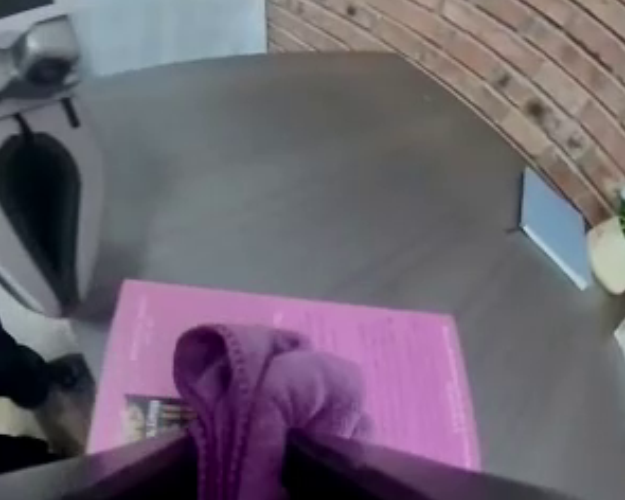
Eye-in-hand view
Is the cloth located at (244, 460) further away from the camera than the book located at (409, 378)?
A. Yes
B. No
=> B. No
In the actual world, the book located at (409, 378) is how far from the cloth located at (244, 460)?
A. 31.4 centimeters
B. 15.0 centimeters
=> B. 15.0 centimeters
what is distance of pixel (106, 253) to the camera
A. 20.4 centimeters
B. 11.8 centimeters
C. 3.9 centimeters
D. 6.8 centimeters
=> A. 20.4 centimeters
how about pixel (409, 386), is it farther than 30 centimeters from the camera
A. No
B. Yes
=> A. No
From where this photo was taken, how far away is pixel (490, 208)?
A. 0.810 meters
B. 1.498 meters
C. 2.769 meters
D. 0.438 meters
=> D. 0.438 meters
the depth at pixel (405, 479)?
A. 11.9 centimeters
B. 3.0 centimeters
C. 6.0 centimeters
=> C. 6.0 centimeters
